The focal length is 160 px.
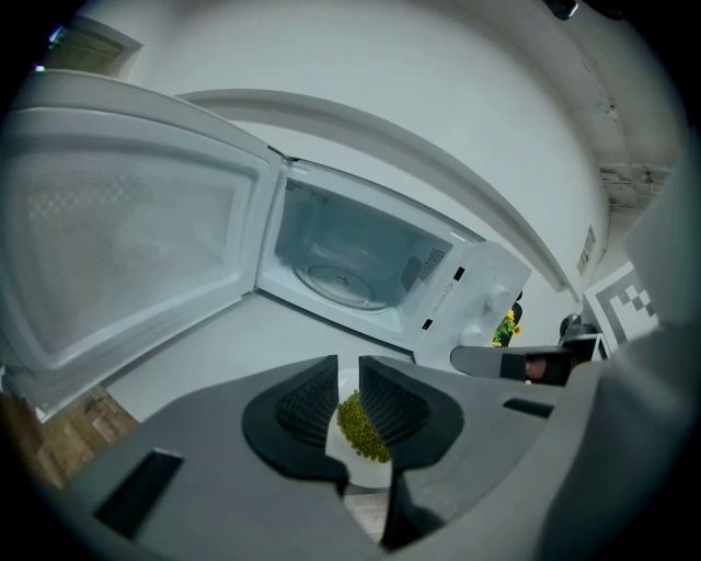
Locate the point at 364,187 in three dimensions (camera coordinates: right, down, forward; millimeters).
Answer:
(21, -129, 218)

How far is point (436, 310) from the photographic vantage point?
0.866ft

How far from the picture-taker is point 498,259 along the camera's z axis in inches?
7.54

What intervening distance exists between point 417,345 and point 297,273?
281mm

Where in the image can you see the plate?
(349,445)

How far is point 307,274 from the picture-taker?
365 mm

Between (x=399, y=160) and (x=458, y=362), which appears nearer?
(x=458, y=362)

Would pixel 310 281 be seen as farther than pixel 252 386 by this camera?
Yes

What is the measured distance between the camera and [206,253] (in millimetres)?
169

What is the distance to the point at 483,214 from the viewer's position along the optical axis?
0.913 metres

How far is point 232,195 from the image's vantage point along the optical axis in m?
0.168

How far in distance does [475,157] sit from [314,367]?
3.960 ft

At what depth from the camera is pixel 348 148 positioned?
31.95 inches

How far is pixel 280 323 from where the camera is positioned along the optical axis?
0.264m

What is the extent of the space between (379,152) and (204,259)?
40.26 inches

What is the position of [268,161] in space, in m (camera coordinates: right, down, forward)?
(-0.108, -0.156, 0.182)

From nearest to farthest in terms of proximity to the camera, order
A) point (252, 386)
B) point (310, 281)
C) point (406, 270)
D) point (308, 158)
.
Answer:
point (252, 386) < point (308, 158) < point (310, 281) < point (406, 270)

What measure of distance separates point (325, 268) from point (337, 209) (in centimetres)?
18.9
